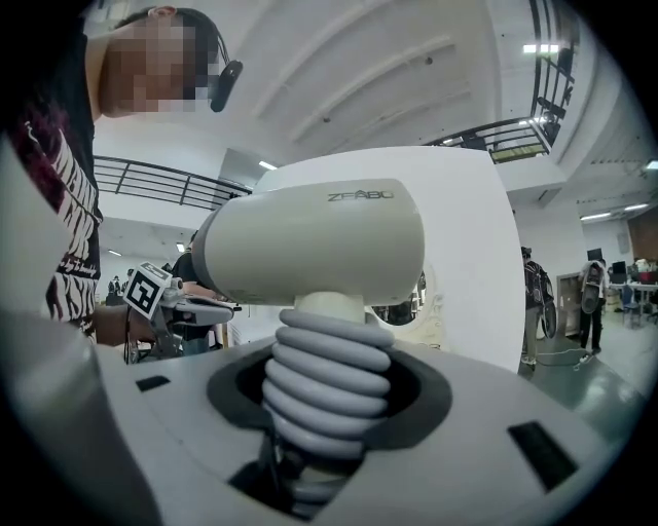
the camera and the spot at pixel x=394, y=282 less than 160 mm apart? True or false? True
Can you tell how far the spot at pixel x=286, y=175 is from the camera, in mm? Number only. 2229
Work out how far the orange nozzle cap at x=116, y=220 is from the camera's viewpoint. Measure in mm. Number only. Not in the image
